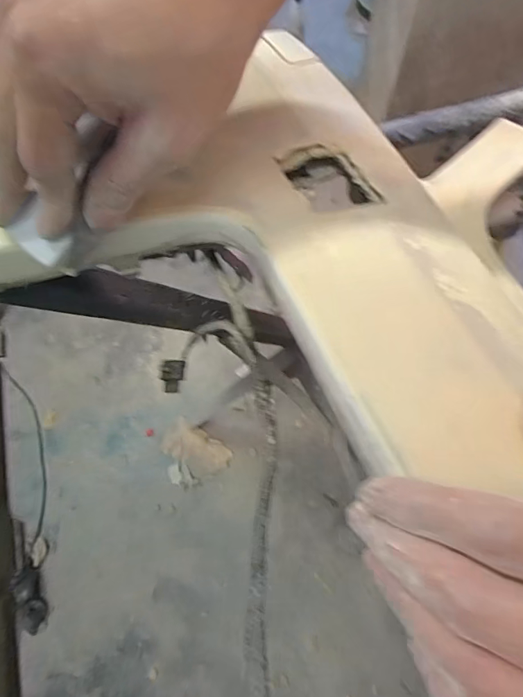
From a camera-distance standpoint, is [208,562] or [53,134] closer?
[53,134]

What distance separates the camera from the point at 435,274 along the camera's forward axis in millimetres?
212

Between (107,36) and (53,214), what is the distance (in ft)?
0.277

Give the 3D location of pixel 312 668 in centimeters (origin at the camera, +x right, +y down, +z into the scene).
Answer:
(12.5, 78.5, 105.6)

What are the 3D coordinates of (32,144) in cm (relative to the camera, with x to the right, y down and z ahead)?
(-9.2, -8.3, 17.4)

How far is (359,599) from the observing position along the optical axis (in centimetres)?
111.4

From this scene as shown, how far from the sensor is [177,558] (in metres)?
1.137

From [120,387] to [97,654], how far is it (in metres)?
0.682

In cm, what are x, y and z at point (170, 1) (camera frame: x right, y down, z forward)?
(-3.3, -12.6, 15.7)

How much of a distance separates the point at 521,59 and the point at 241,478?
1303 millimetres

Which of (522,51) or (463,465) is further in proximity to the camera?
(522,51)

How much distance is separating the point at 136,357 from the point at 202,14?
1221 millimetres

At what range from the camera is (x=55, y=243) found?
0.735 feet

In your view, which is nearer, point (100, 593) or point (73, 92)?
point (73, 92)

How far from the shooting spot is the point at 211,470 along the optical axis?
1.207m

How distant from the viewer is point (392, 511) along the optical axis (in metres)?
0.141

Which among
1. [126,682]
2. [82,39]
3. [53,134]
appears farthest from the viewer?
[126,682]

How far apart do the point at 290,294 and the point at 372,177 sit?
0.362 ft

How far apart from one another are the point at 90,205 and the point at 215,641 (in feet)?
3.890

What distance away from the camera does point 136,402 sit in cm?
128.6

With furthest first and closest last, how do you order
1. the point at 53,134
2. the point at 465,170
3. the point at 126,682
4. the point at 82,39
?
the point at 126,682 > the point at 465,170 > the point at 53,134 > the point at 82,39

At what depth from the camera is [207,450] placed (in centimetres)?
122.9

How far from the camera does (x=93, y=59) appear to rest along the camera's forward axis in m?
0.153
